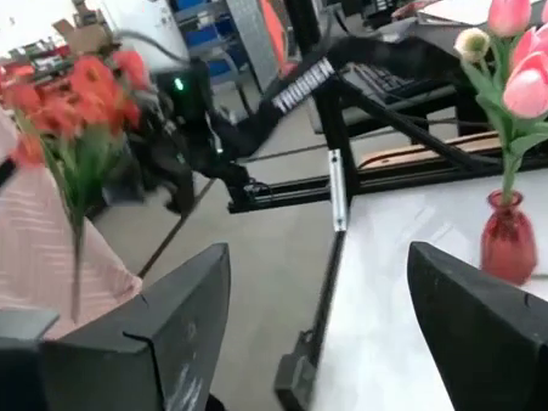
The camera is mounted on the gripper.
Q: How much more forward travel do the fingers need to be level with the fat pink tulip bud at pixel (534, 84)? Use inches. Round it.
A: roughly 8 inches
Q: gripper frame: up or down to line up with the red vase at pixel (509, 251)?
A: down
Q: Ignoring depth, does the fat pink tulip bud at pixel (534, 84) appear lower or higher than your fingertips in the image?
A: higher
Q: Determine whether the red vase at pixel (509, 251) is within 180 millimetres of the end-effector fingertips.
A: nope
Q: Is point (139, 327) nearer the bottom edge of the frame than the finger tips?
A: yep
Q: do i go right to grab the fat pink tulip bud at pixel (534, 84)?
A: yep
